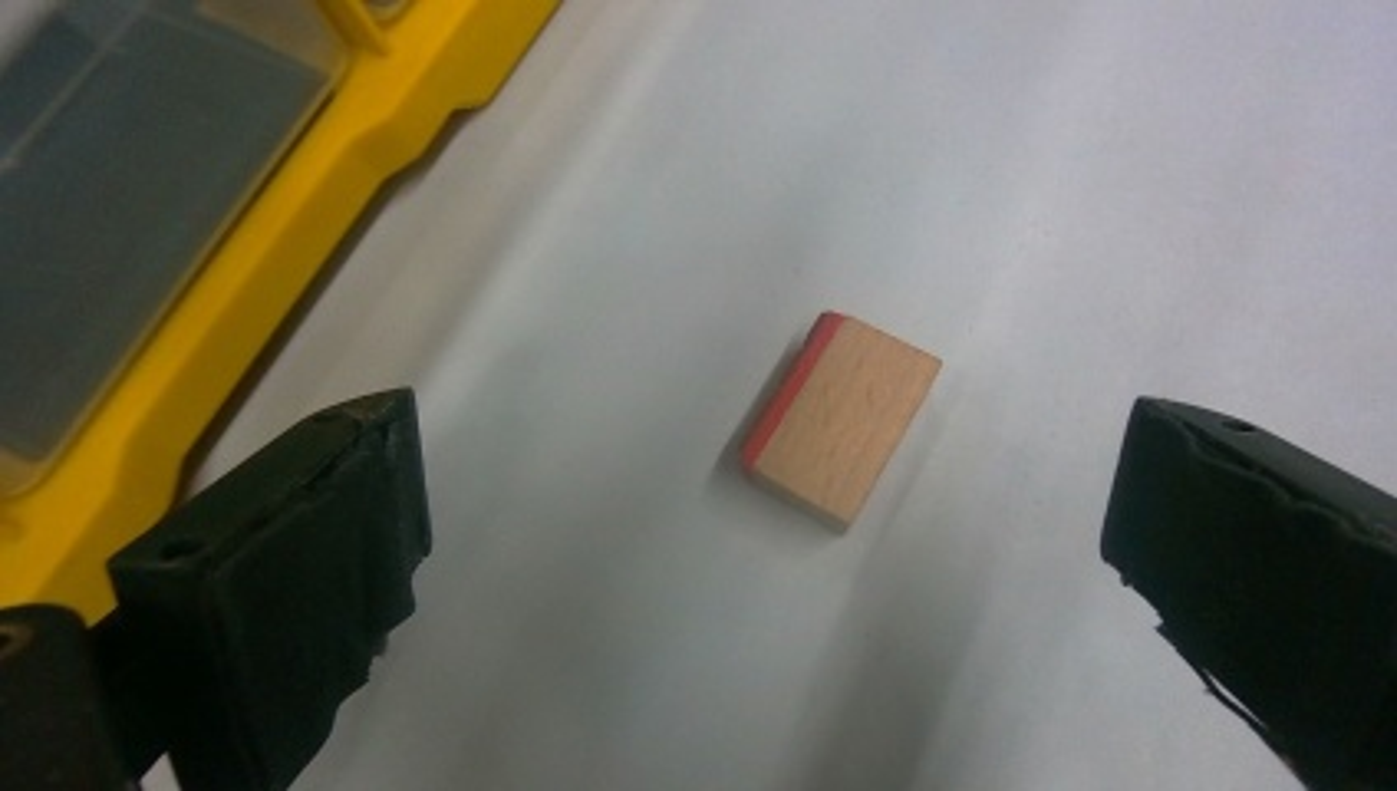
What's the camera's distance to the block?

131 mm.

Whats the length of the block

Around 35 mm, longest side.

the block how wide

My estimate is 24 mm.

